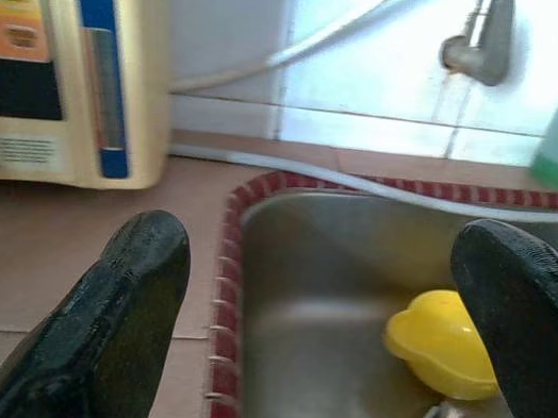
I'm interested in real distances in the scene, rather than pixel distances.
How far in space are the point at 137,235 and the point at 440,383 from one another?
354mm

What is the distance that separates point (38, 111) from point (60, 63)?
0.031 meters

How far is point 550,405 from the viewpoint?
0.219 feet

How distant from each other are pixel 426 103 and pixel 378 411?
0.304 metres

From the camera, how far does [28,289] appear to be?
22.9 cm

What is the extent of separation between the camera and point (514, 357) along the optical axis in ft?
0.252

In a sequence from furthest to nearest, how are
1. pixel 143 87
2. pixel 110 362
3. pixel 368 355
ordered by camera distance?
1. pixel 368 355
2. pixel 143 87
3. pixel 110 362

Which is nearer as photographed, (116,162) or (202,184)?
(116,162)

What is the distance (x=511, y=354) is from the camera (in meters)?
0.078

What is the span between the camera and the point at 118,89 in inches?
9.83

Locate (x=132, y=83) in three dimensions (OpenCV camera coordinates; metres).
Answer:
(-0.083, -0.072, 0.250)

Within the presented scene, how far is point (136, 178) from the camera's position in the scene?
0.281 meters

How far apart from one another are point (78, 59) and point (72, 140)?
0.160 ft

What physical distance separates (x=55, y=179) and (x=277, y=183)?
17.2 cm

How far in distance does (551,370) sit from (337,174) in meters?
0.324

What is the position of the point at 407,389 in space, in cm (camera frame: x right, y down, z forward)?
(12.0, 16.9, 39.0)

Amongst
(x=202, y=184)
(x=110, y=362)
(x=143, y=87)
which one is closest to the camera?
(x=110, y=362)

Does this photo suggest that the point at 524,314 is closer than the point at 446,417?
Yes

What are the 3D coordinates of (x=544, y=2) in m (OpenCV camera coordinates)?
(0.251, -0.195, 0.397)

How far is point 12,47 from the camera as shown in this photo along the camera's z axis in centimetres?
23.0

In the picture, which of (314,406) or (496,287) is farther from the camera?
(314,406)

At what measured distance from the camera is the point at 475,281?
0.092 metres

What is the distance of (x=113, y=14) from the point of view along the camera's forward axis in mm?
229
